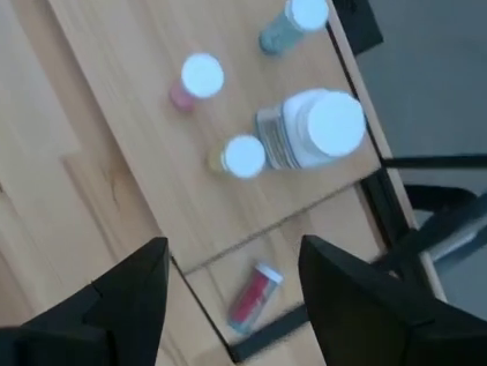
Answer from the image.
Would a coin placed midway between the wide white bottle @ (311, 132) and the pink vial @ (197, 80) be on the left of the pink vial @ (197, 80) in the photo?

No

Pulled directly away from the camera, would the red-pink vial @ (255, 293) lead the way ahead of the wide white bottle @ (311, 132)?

Yes

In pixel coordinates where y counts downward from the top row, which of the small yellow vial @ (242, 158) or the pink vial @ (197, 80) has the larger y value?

The small yellow vial

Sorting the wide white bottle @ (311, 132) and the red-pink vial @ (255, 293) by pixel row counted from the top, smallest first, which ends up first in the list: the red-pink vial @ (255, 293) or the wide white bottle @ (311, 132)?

The wide white bottle

